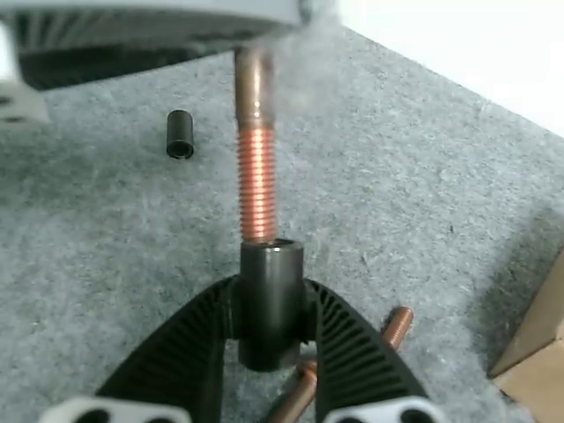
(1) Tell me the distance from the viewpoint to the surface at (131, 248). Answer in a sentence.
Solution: In this image, the depth of the surface at (131, 248) is roughly 0.216 meters.
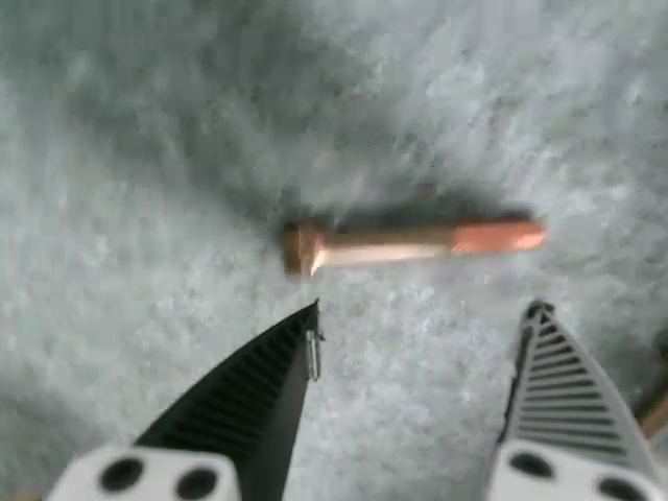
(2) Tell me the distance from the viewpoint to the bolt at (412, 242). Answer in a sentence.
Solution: In this image, the depth of the bolt at (412, 242) is roughly 0.137 meters.
